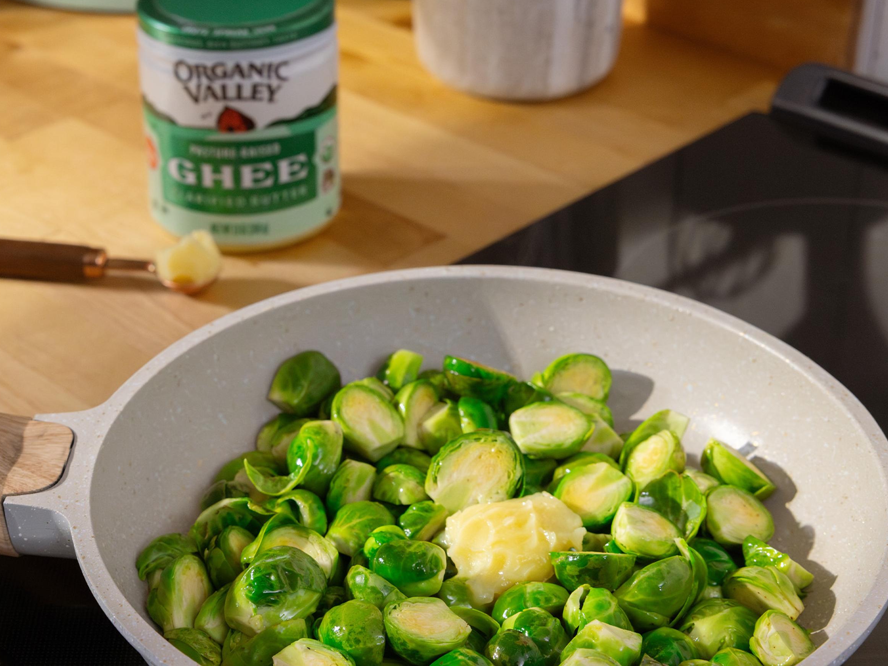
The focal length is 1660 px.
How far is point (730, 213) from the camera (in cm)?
75.8
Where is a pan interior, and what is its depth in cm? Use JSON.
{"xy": [516, 343], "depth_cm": 63.1}
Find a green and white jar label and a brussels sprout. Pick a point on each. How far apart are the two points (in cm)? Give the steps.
Green and white jar label: at (241, 138), depth ≈ 69.5 cm
Brussels sprout: at (275, 590), depth ≈ 51.1 cm
Difference across the image ≈ 16.1 cm
Depth difference = 69.5 - 51.1 = 18.4 cm
Distance = sqrt(difference across the image^2 + depth difference^2) = sqrt(16.1^2 + 18.4^2) = 24.4 cm
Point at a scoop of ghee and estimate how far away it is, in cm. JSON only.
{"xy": [510, 542], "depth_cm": 53.5}
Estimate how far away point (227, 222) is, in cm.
72.8
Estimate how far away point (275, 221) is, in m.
0.73
